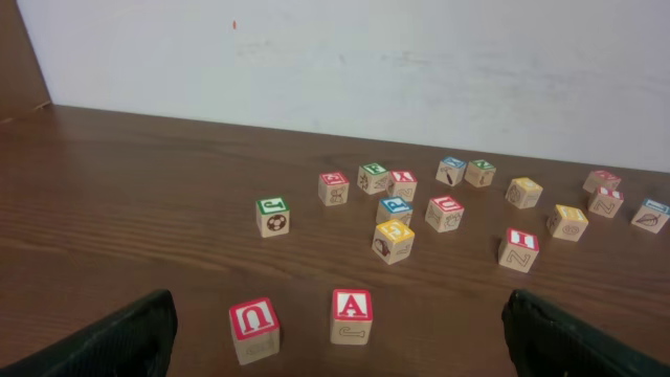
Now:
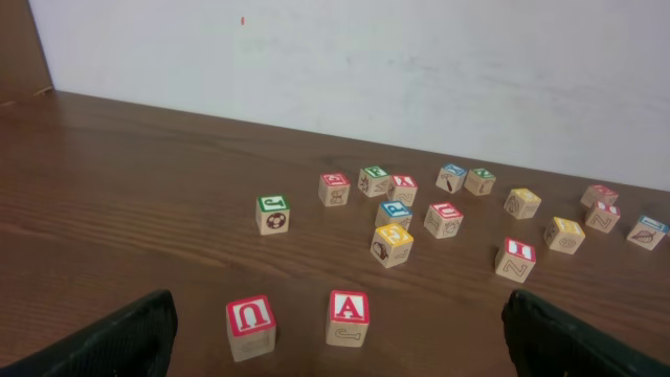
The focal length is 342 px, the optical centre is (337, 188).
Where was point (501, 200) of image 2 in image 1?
[503, 190]
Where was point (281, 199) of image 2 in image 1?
[280, 201]
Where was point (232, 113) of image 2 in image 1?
[229, 118]
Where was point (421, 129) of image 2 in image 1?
[418, 123]
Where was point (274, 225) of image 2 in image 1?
[275, 227]
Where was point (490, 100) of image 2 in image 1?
[486, 90]
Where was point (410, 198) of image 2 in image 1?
[410, 193]
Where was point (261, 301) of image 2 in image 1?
[263, 303]
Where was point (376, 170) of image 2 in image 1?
[375, 167]
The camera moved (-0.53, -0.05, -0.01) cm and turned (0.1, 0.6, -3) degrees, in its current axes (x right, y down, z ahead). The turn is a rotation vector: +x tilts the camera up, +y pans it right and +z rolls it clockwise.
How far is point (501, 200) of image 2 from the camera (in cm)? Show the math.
Match in image 1: (503, 190)
Lens distortion: small
With the camera's turn undone = (503, 190) rotated by (-0.1, -0.6, 3) degrees = (498, 199)
Disparity in x = 498 - 501 = -3 px, too small to triangulate
Depth by eye ≈ 50.7 cm
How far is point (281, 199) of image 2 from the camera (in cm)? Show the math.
Match in image 1: (280, 201)
Lens distortion: small
With the camera's turn undone = (280, 201) rotated by (-0.1, -0.6, 3) degrees = (276, 199)
Disparity in x = 276 - 281 = -5 px, too small to triangulate
Depth by eye ≈ 37.4 cm
